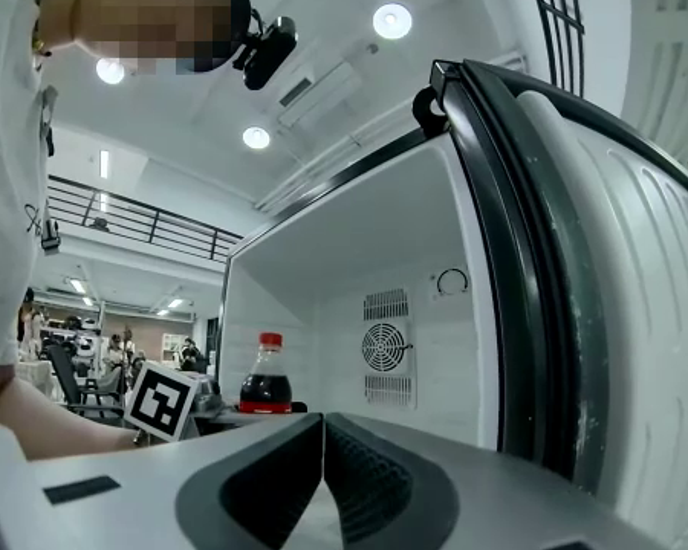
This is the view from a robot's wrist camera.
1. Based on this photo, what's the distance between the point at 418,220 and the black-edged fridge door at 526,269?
Roughly 19.8 cm.
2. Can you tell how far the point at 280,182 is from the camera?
Estimated at 502.3 cm.
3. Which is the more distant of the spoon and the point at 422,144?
I don't see any spoon in this image.
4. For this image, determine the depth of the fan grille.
Roughly 37.4 cm from the viewpoint.
